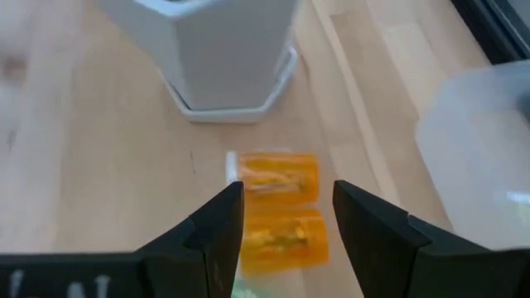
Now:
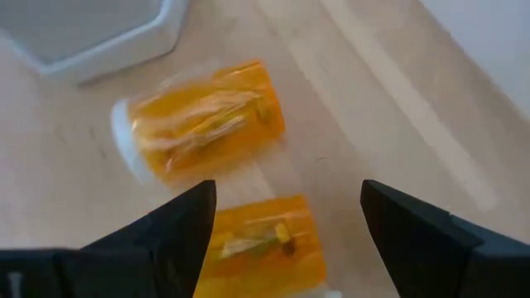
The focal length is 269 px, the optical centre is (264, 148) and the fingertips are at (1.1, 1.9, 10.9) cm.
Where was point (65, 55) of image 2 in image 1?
[199, 108]
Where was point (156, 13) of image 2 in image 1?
[260, 104]
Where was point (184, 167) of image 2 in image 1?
[259, 201]
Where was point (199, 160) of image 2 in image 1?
[268, 200]
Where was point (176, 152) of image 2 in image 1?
[257, 192]
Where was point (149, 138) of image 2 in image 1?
[244, 180]
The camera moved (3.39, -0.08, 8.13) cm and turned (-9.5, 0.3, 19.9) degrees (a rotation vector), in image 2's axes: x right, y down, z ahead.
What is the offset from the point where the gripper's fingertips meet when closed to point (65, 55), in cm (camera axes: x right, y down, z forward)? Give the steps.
Match in image 1: (199, 108)
Lens distortion: small
With the camera's turn undone = (199, 108) rotated by (9.5, -0.3, -19.9) degrees = (178, 88)
Disparity in x = 178 − 65 = 113 px
Pixels from centre = 178 − 264 = -86 px
Depth = (focal length × move right − pixels from centre × move ahead) ÷ disparity = (269 × 3.39 − (-86) × 8.13) ÷ 113 = (911.91 − (-699.18)) ÷ 113 = 1611.09 ÷ 113 = 14.3 cm
Right of the camera ≈ -10.8 cm
Down from the camera ≈ -5.0 cm
Offset = (right, down, depth) − fingertips = (-10.8, -5.0, 14.3) − (1.1, 1.9, 10.9) = (-11.9, -6.9, 3.4) cm
Would the fingertips close on that exact spot? no
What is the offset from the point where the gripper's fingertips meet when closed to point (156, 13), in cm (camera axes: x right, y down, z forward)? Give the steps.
Match in image 1: (260, 104)
Lens distortion: small
With the camera's turn undone = (260, 104) rotated by (9.5, -0.3, -19.9) degrees = (235, 62)
Disparity in x = 235 − 156 = 79 px
Pixels from centre = 235 − 264 = -29 px
Depth = (focal length × move right − pixels from centre × move ahead) ÷ disparity = (269 × 3.39 − (-29) × 8.13) ÷ 79 = (911.91 − (-235.77)) ÷ 79 = 1147.68 ÷ 79 = 14.5 cm
Right of the camera = (x − centre x) × depth ÷ focal length = (156 − 264) × 14.5 ÷ 269 = -5.8 cm
Down from the camera = (y − centre y) × depth ÷ focal length = (13 − 148) × 14.5 ÷ 269 = -7.3 cm
Offset = (right, down, depth) − fingertips = (-5.8, -7.3, 14.5) − (1.1, 1.9, 10.9) = (-6.9, -9.2, 3.6) cm
Would the fingertips close on that exact spot? no
